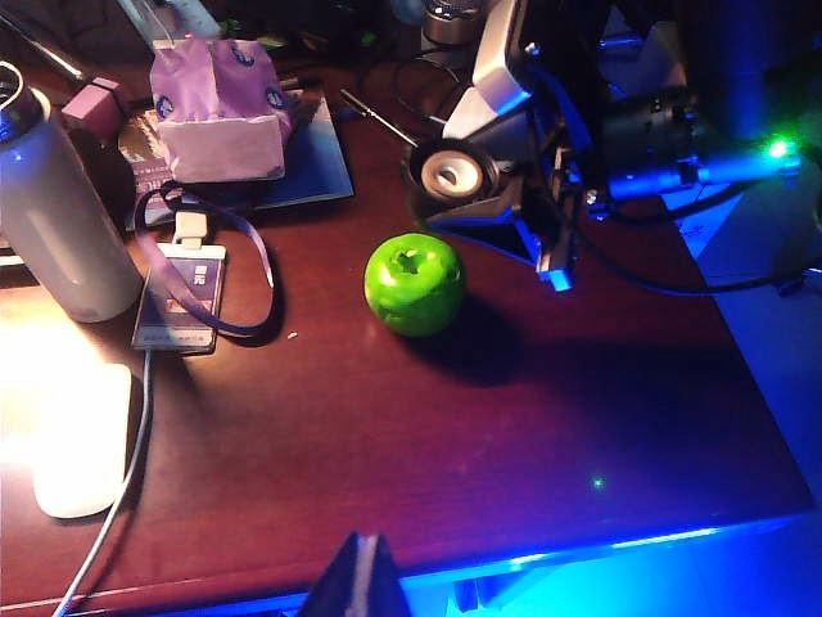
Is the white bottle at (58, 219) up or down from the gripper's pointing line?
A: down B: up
A: down
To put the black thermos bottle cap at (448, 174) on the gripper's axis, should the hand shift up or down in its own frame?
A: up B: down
B: down
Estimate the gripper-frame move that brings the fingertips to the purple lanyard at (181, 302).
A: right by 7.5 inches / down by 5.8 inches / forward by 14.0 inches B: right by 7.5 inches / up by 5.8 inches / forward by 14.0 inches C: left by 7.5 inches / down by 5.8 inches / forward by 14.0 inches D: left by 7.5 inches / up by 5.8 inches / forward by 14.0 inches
C: left by 7.5 inches / down by 5.8 inches / forward by 14.0 inches
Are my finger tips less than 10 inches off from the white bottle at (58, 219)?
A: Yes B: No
B: No
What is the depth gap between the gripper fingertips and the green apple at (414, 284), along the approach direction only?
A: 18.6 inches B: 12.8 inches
B: 12.8 inches
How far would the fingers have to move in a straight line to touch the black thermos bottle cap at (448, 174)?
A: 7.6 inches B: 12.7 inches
B: 12.7 inches
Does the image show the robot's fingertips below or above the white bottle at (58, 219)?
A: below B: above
A: below
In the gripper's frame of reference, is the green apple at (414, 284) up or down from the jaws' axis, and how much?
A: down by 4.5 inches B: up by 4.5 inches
A: down by 4.5 inches
